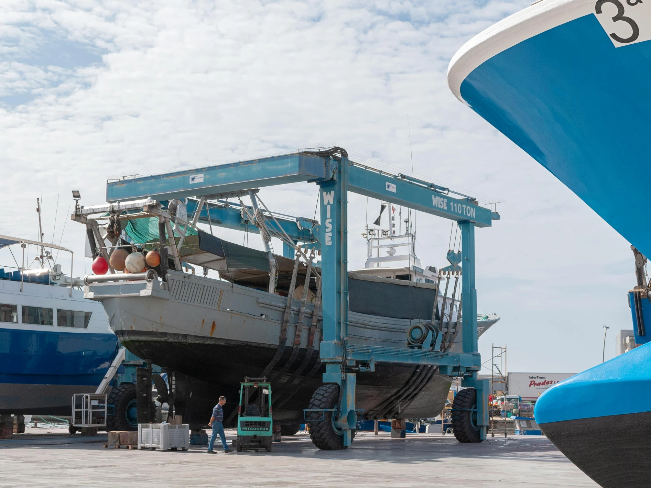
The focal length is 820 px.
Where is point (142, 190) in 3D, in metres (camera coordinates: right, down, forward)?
(-4.63, -1.36, 20.63)

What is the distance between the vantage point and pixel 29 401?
23767 millimetres

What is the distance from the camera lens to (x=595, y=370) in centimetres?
677

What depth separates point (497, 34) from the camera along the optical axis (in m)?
7.16

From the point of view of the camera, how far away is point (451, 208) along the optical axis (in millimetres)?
21864

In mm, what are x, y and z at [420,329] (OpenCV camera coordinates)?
(2565, 2311, 21986)

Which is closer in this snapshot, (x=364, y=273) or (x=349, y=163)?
(x=349, y=163)

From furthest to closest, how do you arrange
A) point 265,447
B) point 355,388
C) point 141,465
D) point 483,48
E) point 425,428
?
point 425,428
point 355,388
point 265,447
point 141,465
point 483,48

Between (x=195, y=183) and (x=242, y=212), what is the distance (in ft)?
11.9

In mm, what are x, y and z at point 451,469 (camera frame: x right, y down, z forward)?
(2031, 3648, 13204)

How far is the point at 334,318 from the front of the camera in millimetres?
18290

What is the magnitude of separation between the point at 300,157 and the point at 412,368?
8042mm

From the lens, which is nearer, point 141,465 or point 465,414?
point 141,465

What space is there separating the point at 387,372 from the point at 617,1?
16940 mm

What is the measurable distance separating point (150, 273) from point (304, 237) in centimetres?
844

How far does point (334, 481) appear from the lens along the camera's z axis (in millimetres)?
10721

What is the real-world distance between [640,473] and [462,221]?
1658 centimetres

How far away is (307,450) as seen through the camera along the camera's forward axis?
1768 centimetres

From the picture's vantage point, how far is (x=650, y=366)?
6.41m

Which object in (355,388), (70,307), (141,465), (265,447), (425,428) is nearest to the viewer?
(141,465)

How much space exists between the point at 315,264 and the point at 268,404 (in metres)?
5.80

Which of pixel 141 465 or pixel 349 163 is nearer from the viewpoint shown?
pixel 141 465

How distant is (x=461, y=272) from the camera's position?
23.1 metres
